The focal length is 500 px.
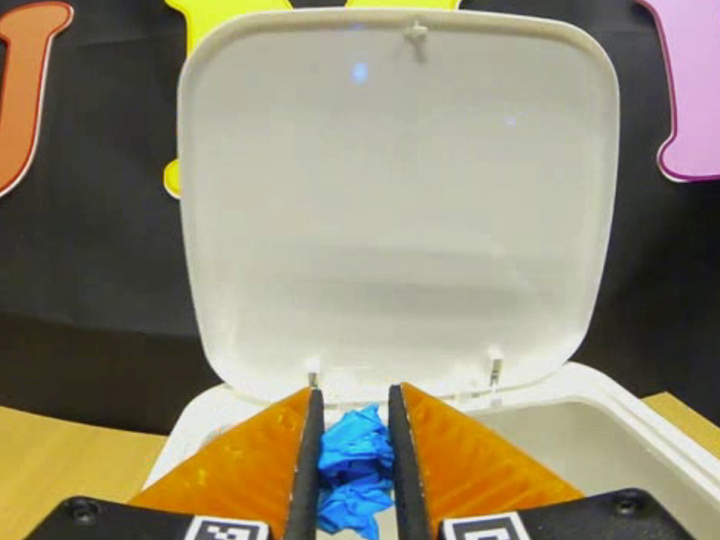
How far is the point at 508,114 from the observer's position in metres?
0.16

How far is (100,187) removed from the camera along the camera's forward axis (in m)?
0.46

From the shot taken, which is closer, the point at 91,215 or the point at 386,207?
the point at 386,207

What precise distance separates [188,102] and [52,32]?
0.45 metres

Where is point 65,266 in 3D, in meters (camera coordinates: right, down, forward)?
(-0.324, 0.009, 0.476)

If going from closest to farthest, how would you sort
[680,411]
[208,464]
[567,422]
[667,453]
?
[208,464], [667,453], [567,422], [680,411]

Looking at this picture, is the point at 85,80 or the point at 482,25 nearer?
the point at 482,25

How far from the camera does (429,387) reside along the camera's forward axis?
204 mm

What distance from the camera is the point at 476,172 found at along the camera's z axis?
0.562 feet

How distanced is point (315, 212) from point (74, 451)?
52.4 centimetres

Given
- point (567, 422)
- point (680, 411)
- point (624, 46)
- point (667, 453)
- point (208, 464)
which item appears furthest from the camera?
point (680, 411)

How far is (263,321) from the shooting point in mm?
193

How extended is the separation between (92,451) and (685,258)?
73.9cm

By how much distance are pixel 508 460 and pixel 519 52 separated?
15.0 centimetres

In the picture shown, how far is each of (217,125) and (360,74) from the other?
0.180 feet

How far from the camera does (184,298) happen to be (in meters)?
0.49

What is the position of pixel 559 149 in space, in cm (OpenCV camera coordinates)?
(7.5, -4.9, 16.7)

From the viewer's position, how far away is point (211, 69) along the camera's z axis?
153 millimetres

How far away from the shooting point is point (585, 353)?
52.1 centimetres

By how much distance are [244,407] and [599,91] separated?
206 millimetres

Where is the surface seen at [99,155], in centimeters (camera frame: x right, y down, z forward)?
(-28.0, -12.8, 45.8)

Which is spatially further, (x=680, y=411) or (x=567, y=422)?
(x=680, y=411)

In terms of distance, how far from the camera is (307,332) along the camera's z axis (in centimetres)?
19.5
